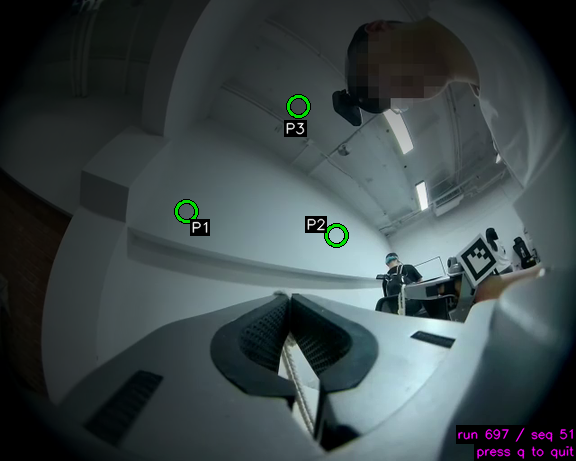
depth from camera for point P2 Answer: Roughly 1.94 meters
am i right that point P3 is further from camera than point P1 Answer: Yes
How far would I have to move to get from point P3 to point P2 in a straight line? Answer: Roughly 1.93 meters
